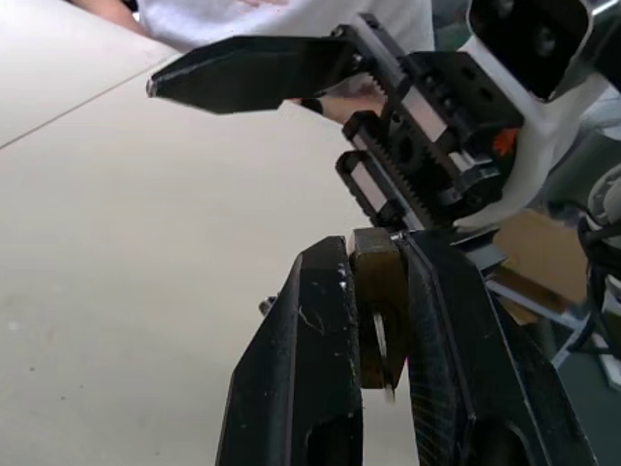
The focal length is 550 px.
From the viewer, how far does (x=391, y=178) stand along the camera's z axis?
178 millimetres

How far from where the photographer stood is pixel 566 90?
0.145 metres

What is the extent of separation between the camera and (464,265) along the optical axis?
3.21 inches

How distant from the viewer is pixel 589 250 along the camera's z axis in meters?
0.271

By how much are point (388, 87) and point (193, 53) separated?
0.060m

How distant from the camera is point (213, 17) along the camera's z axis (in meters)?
0.752

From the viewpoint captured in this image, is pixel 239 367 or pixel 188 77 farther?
pixel 188 77

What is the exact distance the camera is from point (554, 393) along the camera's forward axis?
0.063 meters

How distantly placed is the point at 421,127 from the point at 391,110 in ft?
0.050

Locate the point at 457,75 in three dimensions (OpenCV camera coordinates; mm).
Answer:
(44, -48, 161)

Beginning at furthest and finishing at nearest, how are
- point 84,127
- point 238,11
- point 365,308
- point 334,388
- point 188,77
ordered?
point 238,11 > point 84,127 > point 188,77 > point 365,308 > point 334,388

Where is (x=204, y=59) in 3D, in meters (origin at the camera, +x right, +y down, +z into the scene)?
(-0.030, -0.049, 0.151)

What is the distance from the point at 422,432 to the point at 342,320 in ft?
0.060

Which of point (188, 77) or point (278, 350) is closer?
point (278, 350)

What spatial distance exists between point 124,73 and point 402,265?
0.550 meters

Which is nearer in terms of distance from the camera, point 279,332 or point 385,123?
point 279,332

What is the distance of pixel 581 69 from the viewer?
13.8 cm

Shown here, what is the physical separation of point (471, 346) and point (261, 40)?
4.83 inches

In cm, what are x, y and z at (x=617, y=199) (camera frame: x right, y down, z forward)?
(13.9, -1.5, 24.0)

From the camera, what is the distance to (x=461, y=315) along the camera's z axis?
7.0cm

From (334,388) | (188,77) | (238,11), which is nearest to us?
(334,388)

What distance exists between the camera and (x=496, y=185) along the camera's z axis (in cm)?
15.7

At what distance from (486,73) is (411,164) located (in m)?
0.037
